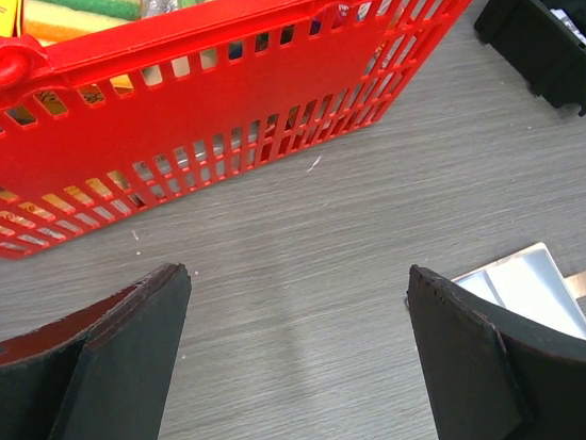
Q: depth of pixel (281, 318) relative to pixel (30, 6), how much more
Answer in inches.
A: 4.0 inches
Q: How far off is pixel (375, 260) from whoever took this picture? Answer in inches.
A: 15.6 inches
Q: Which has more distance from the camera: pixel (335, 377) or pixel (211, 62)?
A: Pixel (335, 377)
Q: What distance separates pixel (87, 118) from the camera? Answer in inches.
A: 8.8 inches
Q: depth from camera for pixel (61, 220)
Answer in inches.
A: 12.7 inches
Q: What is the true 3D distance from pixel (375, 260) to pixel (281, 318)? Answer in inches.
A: 4.1 inches
